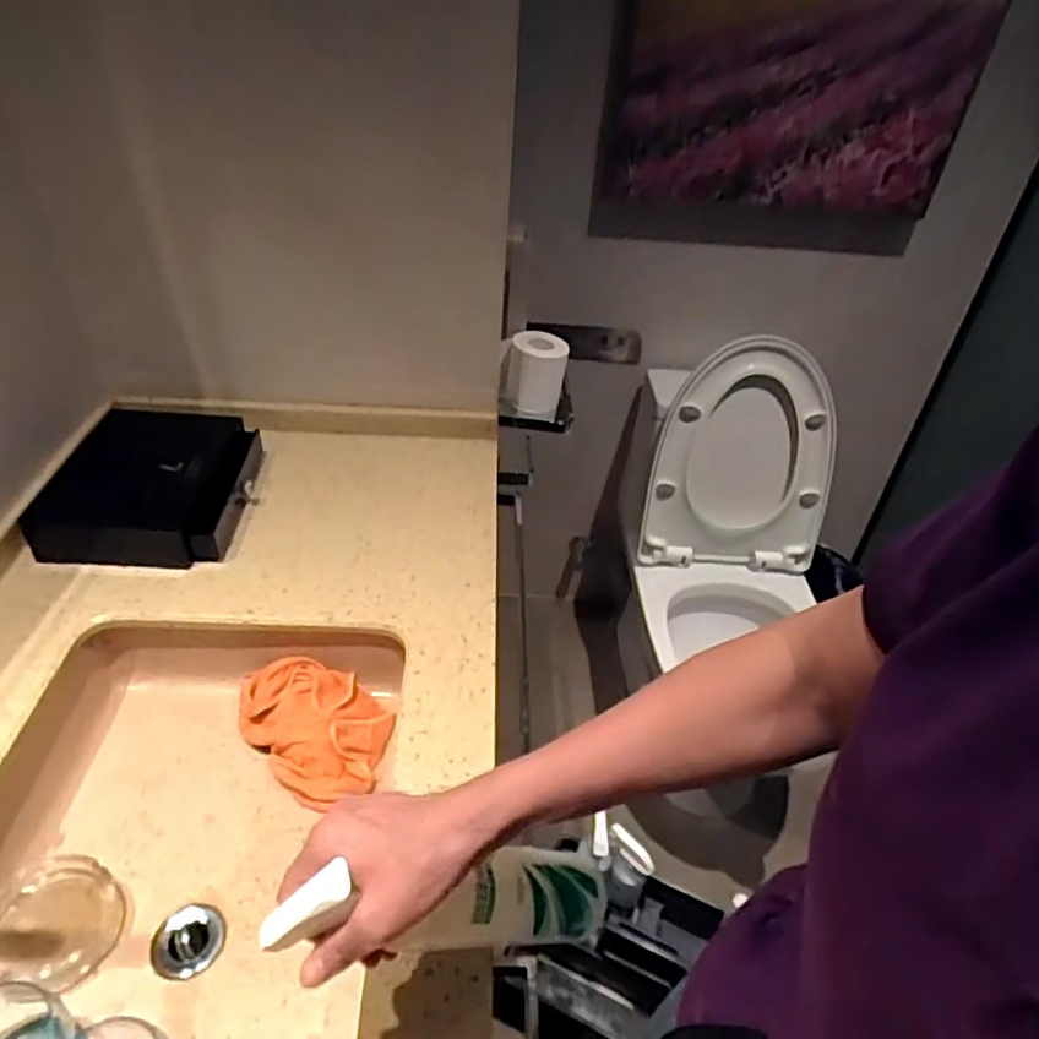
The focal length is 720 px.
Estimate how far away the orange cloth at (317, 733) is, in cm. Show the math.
Endpoints: (238, 723), (395, 723)
Physical size: about 17.7 cm
Apparent size = 395 - 238 = 157 px
Distance = focal length * physical size / apparent size = 720 * 17.7 / 157 = 81.2 cm
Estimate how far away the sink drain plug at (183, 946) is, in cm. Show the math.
Endpoints: (188, 904), (188, 980)
Physical size: about 6.9 cm
Apparent size = 980 - 904 = 76 px
Distance = focal length * physical size / apparent size = 720 * 6.9 / 76 = 65.4 cm
